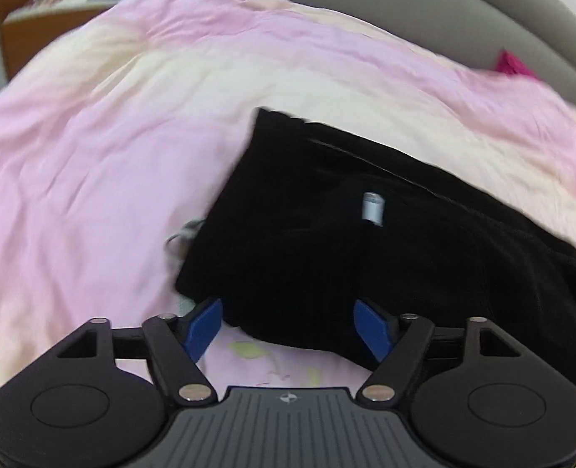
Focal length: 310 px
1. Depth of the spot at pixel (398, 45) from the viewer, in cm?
63.7cm
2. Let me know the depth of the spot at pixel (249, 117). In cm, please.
34.1cm
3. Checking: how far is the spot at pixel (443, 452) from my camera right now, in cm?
4.0cm
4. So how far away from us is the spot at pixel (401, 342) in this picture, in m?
0.081m
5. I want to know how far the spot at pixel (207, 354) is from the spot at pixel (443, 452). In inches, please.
7.0in
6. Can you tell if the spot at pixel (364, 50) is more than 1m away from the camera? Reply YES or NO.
NO
